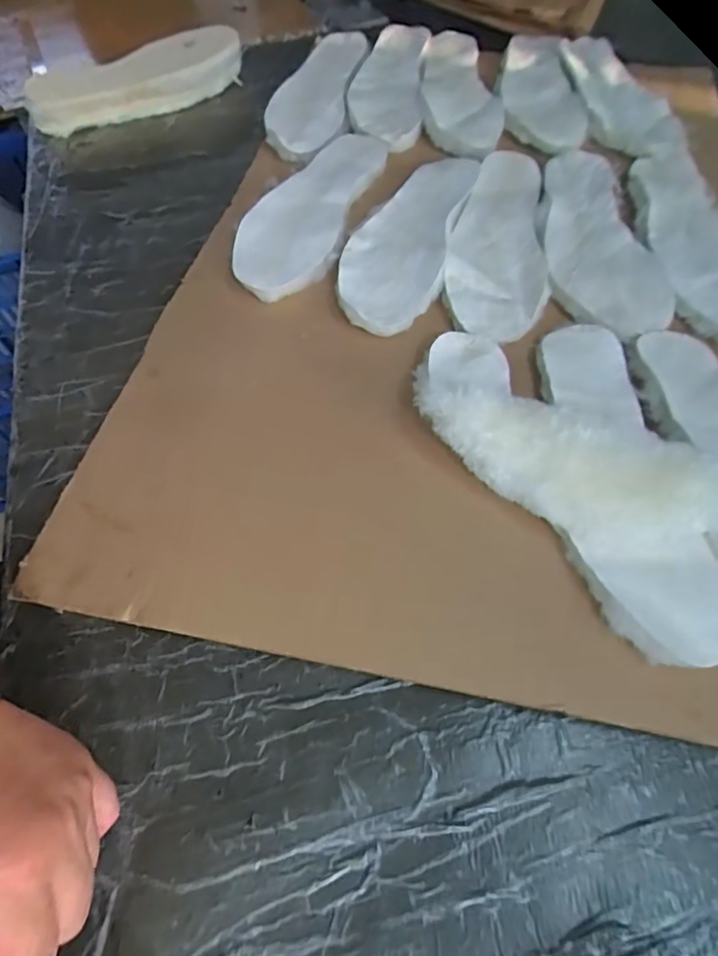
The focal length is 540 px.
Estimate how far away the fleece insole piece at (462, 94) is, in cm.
63.0
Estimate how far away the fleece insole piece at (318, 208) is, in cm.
52.4
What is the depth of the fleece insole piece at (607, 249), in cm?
49.1
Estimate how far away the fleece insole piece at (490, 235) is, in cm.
49.0
